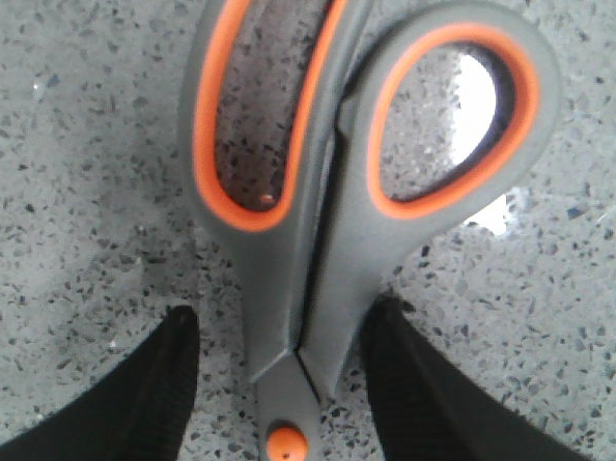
<question>If the wrist camera were aimed at the orange-lined handle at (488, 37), which way should it pan to aim at the orange pivot screw at (285, 442), right or left?</question>
<answer>left</answer>
<question>Would moving the gripper rightward in the image take it from the orange pivot screw at (285, 442) toward the orange-lined handle?</question>
<answer>yes</answer>
